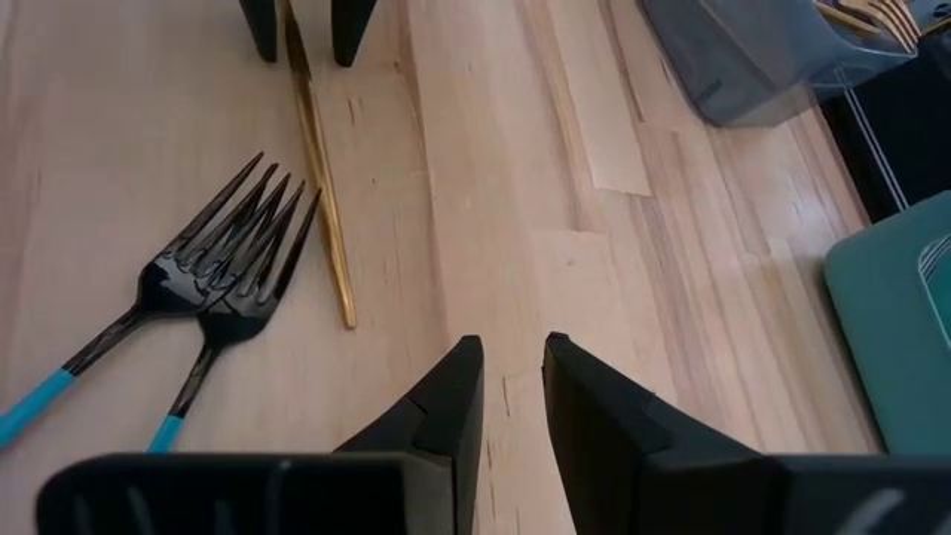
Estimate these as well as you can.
Question: How much should the hand move in the plane normal to the approach direction to point right at the light blue handle at 27,409? Reply in plain English.
Answer: It needs 0.119 m to the left and 0.017 m down.

Question: How much should the hand move in the plane normal to the approach direction to point right at the long gold handle at 308,112? Reply in plain English.
Answer: It needs 0.075 m to the left and 0.048 m up.

Question: I need the distance from the fingertips to the dark fork at 232,320. Reply in plain English.
Answer: 0.092 m, roughly.

Question: Teleop check — nudging the hand 0.2 m forward, would it still be short of the long gold handle at 308,112?
Answer: nope

